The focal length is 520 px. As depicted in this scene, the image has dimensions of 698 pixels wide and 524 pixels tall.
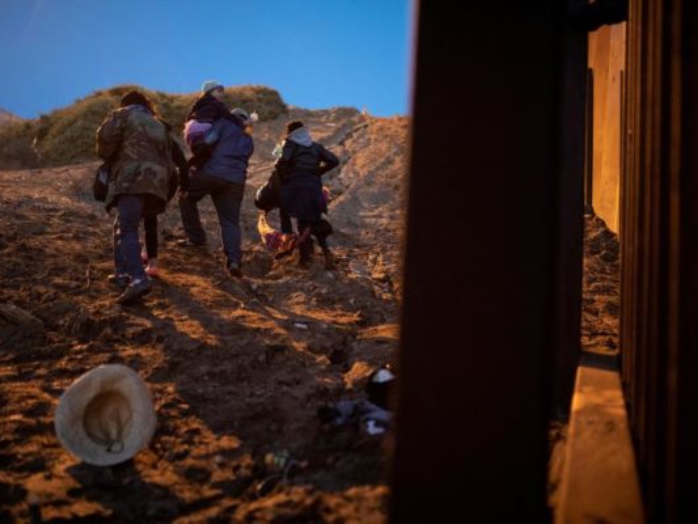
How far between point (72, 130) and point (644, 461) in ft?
59.6

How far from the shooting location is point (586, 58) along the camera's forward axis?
2.69m

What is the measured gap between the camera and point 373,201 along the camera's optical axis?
37.7ft

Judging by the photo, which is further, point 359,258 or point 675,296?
point 359,258

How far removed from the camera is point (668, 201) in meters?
1.28

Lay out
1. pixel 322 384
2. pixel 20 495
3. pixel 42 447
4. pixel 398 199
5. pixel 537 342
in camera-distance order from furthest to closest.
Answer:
pixel 398 199, pixel 322 384, pixel 42 447, pixel 20 495, pixel 537 342

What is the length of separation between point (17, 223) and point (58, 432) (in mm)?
5191

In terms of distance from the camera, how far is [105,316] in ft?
14.0

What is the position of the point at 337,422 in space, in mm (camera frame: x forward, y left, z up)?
(2582, 58, -791)

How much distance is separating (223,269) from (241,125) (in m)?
1.64

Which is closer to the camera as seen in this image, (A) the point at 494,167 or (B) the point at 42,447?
(A) the point at 494,167

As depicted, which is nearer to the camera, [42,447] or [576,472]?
[576,472]

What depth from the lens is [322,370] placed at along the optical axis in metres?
3.48

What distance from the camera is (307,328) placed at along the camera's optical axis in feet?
14.4

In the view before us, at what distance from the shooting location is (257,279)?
591cm

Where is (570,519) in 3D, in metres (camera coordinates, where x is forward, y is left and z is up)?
(1.30, -0.55, -0.64)

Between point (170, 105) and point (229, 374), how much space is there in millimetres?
17368

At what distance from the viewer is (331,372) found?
3430 millimetres

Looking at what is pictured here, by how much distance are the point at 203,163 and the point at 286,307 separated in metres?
1.73

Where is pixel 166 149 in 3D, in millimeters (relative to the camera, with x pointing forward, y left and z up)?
(4686, 1625, 999)

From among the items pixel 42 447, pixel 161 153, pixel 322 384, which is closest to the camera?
pixel 42 447

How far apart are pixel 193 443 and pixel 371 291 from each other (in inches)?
131

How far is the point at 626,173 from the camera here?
2.73 m
